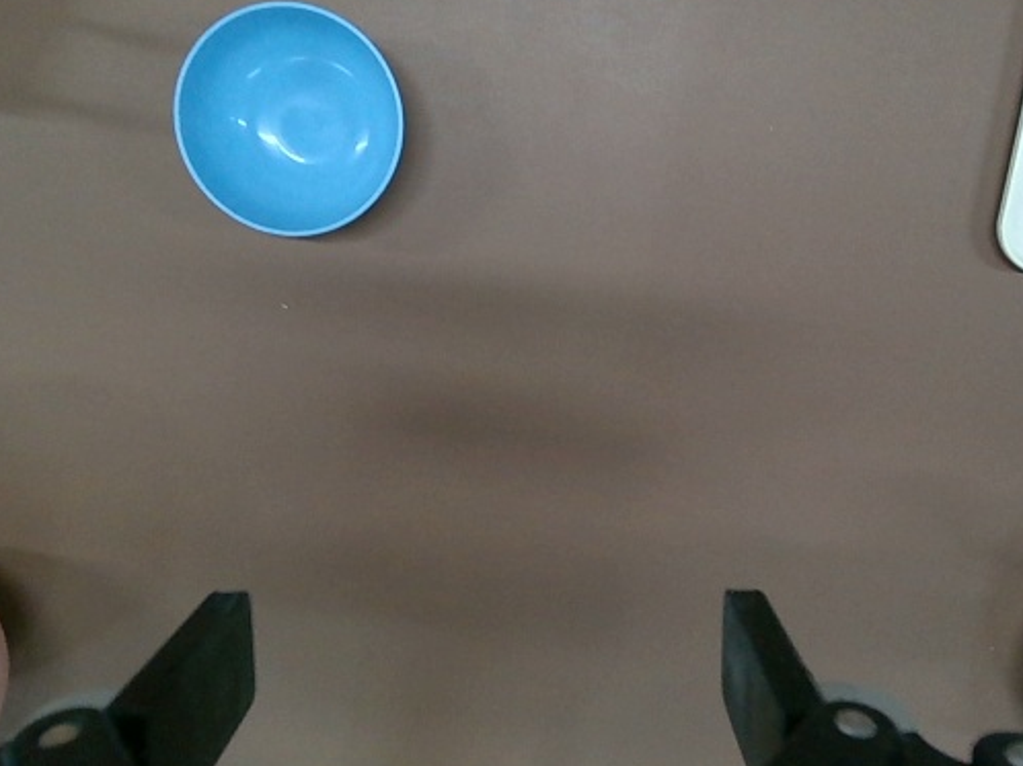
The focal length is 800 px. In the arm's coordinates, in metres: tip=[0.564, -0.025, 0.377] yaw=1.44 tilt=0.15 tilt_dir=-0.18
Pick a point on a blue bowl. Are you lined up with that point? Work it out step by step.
Blue bowl: pixel (290, 118)
Where the gripper would land: (529, 264)
Offset right in the picture ≈ -0.148 m
Offset up in the picture ≈ 0.099 m
Picture right, in the arm's axes = (cos(yaw), sin(yaw)) = (cos(1.44), sin(1.44)) = (0.130, 0.991)
Picture up, in the arm's axes = (-sin(yaw), cos(yaw)) = (-0.991, 0.130)
Move = offset right * picture right + offset up * picture up = -0.148 * (0.130, 0.991) + 0.099 * (-0.991, 0.130) = (-0.117, -0.134) m
New position = tip + move = (0.564, -0.025) + (-0.117, -0.134) = (0.447, -0.159) m
Length of the move = sqrt((-0.117)^2 + (-0.134)^2) = 0.178 m
Lined up (within 0.02 m)? 0.178 >= 0.02, so no
